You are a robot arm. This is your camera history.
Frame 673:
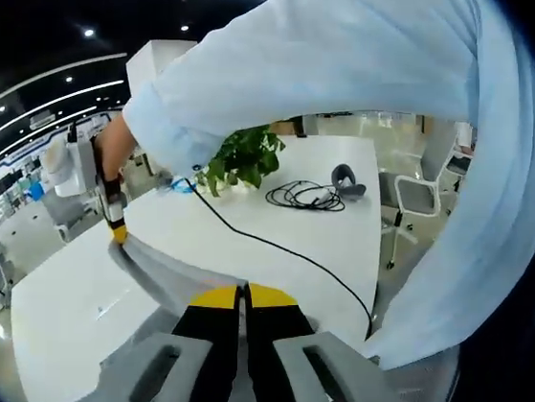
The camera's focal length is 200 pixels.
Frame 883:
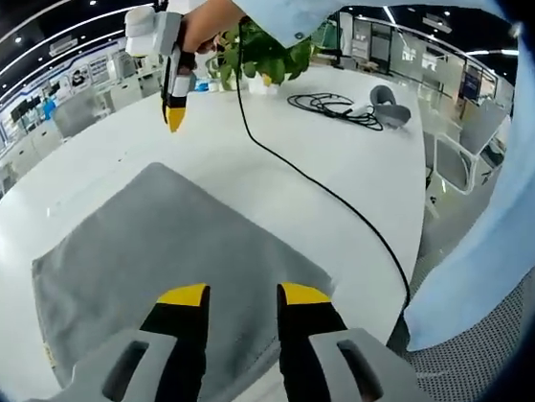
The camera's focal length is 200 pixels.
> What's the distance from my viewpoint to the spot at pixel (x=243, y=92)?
696 mm
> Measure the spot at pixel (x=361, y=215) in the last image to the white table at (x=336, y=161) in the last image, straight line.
135 mm
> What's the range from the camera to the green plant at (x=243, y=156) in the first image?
753 mm
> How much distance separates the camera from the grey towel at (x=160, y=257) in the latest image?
218 mm
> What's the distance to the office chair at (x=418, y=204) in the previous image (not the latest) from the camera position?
1062 mm
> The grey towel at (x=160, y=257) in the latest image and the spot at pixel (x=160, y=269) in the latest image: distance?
18 mm
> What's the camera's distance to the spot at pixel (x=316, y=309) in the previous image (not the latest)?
377 mm
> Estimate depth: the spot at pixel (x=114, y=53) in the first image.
2234 mm
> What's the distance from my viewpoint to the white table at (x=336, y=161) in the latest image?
366 mm
